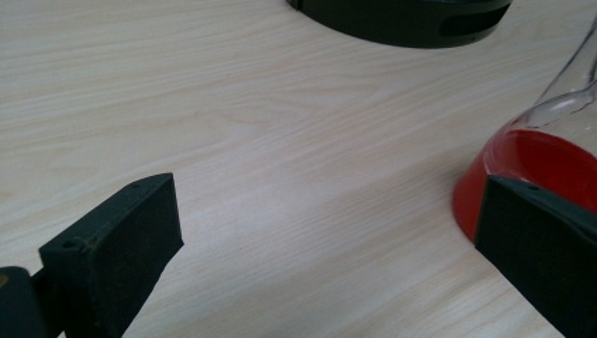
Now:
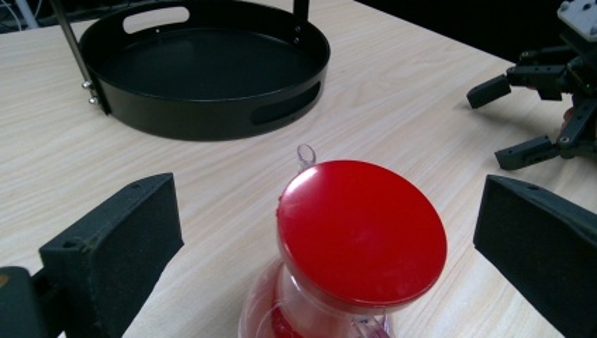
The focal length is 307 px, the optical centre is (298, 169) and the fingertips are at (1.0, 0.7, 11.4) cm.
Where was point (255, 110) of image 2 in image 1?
[446, 19]
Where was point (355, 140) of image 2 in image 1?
[539, 69]
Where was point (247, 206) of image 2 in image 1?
[435, 101]
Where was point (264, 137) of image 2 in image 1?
[444, 50]
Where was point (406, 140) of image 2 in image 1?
out of view
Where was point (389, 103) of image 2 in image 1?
[575, 42]
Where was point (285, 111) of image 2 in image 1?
[471, 28]
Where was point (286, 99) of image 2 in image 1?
[477, 13]
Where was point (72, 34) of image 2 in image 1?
out of view
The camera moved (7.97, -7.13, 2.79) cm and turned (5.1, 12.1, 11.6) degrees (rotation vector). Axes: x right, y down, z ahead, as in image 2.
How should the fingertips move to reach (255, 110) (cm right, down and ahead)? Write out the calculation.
Same point in image 1: (446, 19)
Lens distortion: small
Without the rotation = (446, 19) rotated by (-5.1, -12.1, -11.6) degrees = (342, 42)
Disparity in x = 342 - 255 = 87 px
Pixels from centre = 342 - 298 = 44 px
Depth = (focal length * move right - pixels from centre * move ahead) / disparity = (307 * 7.97 - 44 * 2.79) / 87 = (2446.79 - 122.76) / 87 = 2324.03 / 87 = 26.7 cm
Right of the camera = (x - centre x) * depth / focal length = (255 - 298) * 26.7 / 307 = -3.7 cm
Down from the camera = (y - centre y) * depth / focal length = (110 - 169) * 26.7 / 307 = -5.1 cm
Offset = (right, down, depth) - fingertips = (-3.7, -5.1, 26.7) - (1.0, 0.7, 11.4) = (-4.7, -5.8, 15.3) cm
Is that point where the fingertips would close? no
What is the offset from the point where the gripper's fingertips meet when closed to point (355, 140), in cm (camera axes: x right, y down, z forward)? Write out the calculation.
Same point in image 1: (539, 69)
Lens distortion: small
Without the rotation = (539, 69) rotated by (-5.1, -12.1, -11.6) degrees = (426, 75)
Disparity in x = 426 - 355 = 71 px
Pixels from centre = 426 - 298 = 128 px
Depth = (focal length * move right - pixels from centre * move ahead) / disparity = (307 * 7.97 - 128 * 2.79) / 71 = (2446.79 - 357.12) / 71 = 2089.67 / 71 = 29.4 cm
Right of the camera = (x - centre x) * depth / focal length = (355 - 298) * 29.4 / 307 = 5.5 cm
Down from the camera = (y - centre y) * depth / focal length = (140 - 169) * 29.4 / 307 = -2.8 cm
Offset = (right, down, depth) - fingertips = (5.5, -2.8, 29.4) - (1.0, 0.7, 11.4) = (4.5, -3.5, 18.0) cm
Is that point where the fingertips would close? no
